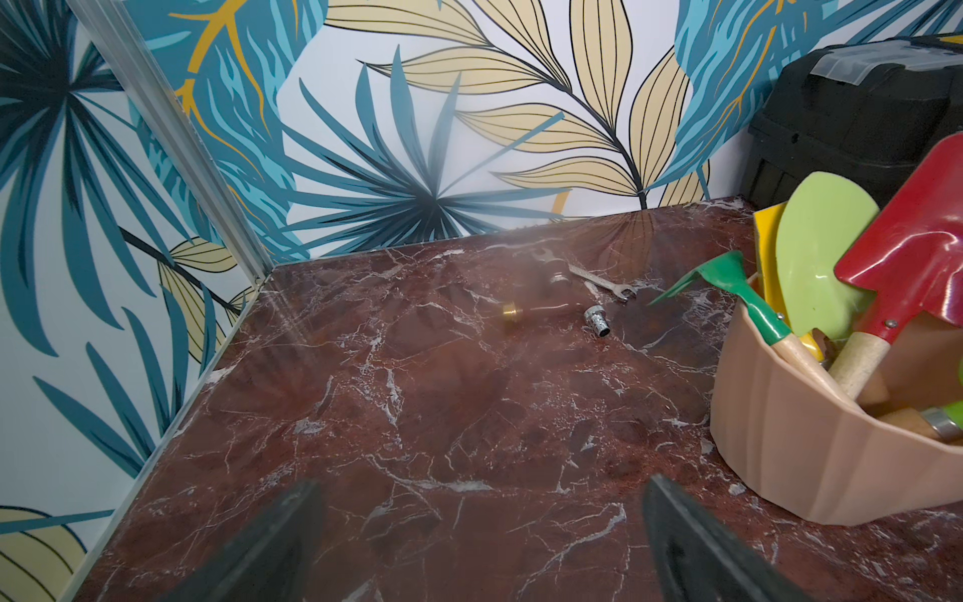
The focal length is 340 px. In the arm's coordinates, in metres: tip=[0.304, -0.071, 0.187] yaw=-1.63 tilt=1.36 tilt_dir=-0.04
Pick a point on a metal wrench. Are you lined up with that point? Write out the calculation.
Metal wrench: pixel (623, 291)
Where the gripper would land if lowered straight down: below the image
Error right in the image ≈ 0.163 m
Error up in the image ≈ 0.284 m
Image right, in the arm's axes = (cos(yaw), sin(yaw)) = (cos(-1.63), sin(-1.63)) = (-0.059, -0.998)
Image up, in the arm's axes = (-sin(yaw), cos(yaw)) = (0.998, -0.059)
Move = error right × image right + error up × image up = 0.163 × (-0.059, -0.998) + 0.284 × (0.998, -0.059) = (0.274, -0.179) m
New position = tip + move = (0.304, -0.071) + (0.274, -0.179) = (0.578, -0.250) m
Length of the move = √(0.274² + (-0.179)²) = 0.327 m
Lined up (within 0.02 m)? 0.327 ≥ 0.02, so no
